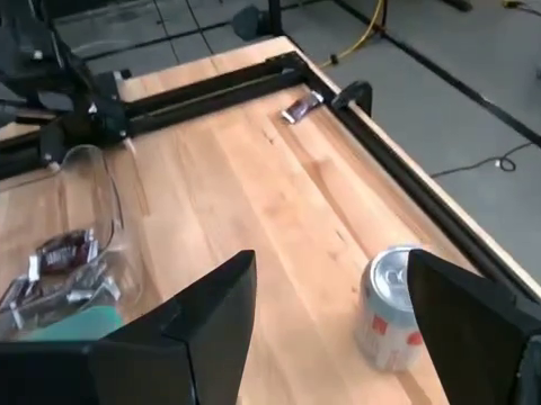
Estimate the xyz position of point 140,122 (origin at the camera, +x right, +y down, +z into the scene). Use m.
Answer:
(-0.206, -0.129, 0.602)

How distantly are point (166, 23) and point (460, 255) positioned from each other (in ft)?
10.198

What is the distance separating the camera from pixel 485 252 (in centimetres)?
37.7

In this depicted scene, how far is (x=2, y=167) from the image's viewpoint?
0.562 metres

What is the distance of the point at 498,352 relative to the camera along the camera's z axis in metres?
0.062

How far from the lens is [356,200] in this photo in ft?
1.511

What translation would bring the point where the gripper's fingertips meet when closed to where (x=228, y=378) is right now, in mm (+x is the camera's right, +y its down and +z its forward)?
(-30, 20, -28)

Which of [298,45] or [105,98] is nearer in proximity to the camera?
[105,98]

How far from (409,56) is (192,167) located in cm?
214.7

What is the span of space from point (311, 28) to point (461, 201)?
1.789m

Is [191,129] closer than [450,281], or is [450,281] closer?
[450,281]

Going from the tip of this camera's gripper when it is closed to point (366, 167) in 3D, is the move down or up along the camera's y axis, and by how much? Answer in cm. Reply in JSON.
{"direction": "up", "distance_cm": 6.8}

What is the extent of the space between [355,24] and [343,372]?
2724 millimetres

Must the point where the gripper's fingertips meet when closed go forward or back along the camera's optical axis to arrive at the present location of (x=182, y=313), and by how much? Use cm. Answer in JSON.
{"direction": "back", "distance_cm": 3.9}

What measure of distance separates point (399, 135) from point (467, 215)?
146.1 cm

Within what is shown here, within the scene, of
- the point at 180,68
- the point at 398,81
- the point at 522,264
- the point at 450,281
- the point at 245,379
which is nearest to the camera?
the point at 450,281

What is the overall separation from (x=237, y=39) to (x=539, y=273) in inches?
91.58

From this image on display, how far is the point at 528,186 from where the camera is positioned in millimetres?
1473

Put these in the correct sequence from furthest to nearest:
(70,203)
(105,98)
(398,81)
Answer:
1. (398,81)
2. (105,98)
3. (70,203)

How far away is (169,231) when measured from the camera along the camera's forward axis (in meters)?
0.468

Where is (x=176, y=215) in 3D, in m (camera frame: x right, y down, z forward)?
(-0.120, 0.017, 0.483)

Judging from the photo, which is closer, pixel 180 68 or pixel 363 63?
pixel 180 68

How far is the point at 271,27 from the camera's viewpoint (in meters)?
2.573

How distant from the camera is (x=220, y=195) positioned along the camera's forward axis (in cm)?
49.8

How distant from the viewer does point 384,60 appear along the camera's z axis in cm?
223.2

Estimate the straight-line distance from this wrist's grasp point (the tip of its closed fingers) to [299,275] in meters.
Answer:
0.302

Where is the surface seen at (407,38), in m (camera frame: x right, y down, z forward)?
(0.922, -1.105, 2.375)
